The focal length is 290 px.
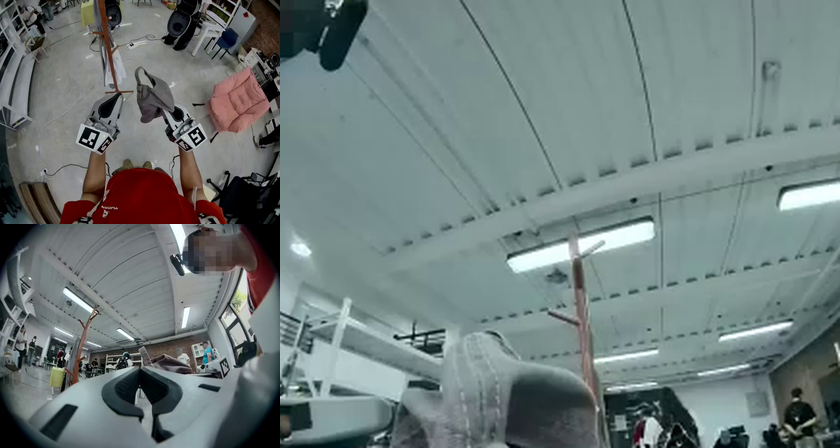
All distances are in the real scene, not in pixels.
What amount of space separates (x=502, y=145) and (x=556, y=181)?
50.9 centimetres

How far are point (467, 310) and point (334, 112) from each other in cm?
296.0

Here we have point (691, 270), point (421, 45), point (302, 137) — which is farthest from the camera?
point (691, 270)

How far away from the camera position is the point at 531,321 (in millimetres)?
3920

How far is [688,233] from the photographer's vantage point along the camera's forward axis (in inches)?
113.06

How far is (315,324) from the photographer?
1.55 meters

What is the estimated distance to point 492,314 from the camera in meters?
3.88

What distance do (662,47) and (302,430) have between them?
2.05m

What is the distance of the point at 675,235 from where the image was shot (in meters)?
2.88

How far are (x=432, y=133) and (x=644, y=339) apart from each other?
15.500 feet

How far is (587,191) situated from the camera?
225.4 cm

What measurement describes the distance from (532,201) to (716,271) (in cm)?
246.6

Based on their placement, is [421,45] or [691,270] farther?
[691,270]

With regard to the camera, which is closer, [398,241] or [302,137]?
[302,137]

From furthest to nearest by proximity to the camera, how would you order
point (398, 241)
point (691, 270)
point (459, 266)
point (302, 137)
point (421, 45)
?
point (691, 270) → point (459, 266) → point (398, 241) → point (302, 137) → point (421, 45)

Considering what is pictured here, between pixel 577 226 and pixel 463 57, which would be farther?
pixel 577 226

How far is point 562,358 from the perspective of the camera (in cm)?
539.0

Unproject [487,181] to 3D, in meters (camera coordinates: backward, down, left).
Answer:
(-2.199, -0.334, 0.543)

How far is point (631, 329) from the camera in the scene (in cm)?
455.5

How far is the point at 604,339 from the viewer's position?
4.83 metres

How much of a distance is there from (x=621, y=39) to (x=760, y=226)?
7.516ft

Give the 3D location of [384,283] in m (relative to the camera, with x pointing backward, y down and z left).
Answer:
(-2.869, 0.617, 1.985)

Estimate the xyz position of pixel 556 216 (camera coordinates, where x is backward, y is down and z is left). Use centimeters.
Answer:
(-230.5, -6.1, 2.8)
